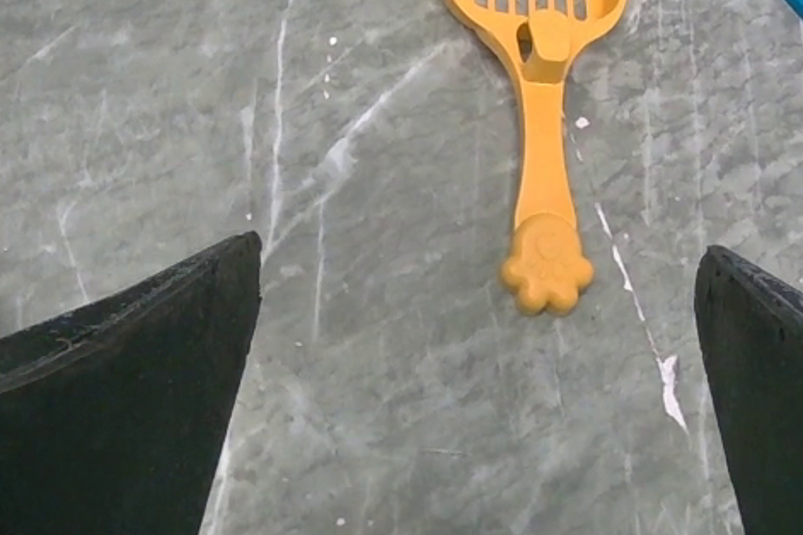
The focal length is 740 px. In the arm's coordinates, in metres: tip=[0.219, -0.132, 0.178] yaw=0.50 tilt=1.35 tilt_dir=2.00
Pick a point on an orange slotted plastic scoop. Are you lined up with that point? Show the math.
Orange slotted plastic scoop: at (537, 48)
Where the gripper would land if it went straight down: (372, 390)
Error right in the picture ≈ 0.054 m
Error up in the picture ≈ 0.143 m
Picture right, in the arm's axes = (cos(yaw), sin(yaw)) = (cos(0.50), sin(0.50)) = (0.878, 0.479)
Picture up, in the arm's axes = (-sin(yaw), cos(yaw)) = (-0.479, 0.878)
Move = error right × picture right + error up × picture up = 0.054 × (0.878, 0.479) + 0.143 × (-0.479, 0.878) = (-0.021, 0.151) m
Goal = tip + move = (0.219, -0.132) + (-0.021, 0.151) = (0.198, 0.019) m
Length of the move = √((-0.021)² + 0.151²) = 0.152 m
Lined up (within 0.02 m)? 0.152 ≥ 0.02, so no
